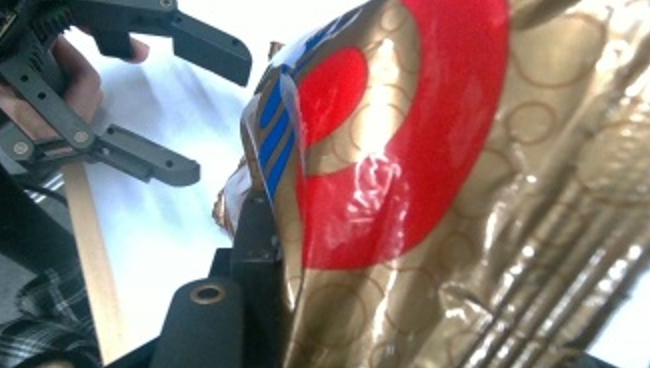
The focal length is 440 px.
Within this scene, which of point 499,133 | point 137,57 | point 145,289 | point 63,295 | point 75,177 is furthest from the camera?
point 63,295

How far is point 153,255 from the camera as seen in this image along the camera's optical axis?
0.224 meters

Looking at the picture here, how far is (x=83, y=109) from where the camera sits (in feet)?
0.753

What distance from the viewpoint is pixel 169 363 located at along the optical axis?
6.3 cm

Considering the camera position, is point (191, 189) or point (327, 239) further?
point (191, 189)

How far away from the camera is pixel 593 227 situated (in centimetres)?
5.3

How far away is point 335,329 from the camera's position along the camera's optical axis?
6.6 cm

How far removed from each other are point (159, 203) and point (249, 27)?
125mm

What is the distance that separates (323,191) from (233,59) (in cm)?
15.1

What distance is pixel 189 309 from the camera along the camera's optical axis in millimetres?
75

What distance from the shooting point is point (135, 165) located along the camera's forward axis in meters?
0.177

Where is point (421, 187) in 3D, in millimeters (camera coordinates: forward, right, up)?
(63, 13, 0)

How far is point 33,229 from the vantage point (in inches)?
16.06

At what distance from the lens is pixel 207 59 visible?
0.673ft

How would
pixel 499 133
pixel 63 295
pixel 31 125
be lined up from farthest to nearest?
pixel 63 295
pixel 31 125
pixel 499 133

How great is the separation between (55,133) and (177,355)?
158 mm

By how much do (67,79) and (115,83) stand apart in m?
0.068

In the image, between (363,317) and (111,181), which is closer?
(363,317)

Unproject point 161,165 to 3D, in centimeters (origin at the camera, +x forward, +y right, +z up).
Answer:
(17.4, -6.7, 0.8)

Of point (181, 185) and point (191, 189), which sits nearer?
point (181, 185)

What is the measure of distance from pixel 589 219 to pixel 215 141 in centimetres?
21.6

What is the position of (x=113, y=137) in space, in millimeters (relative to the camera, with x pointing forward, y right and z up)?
(172, -87, 19)
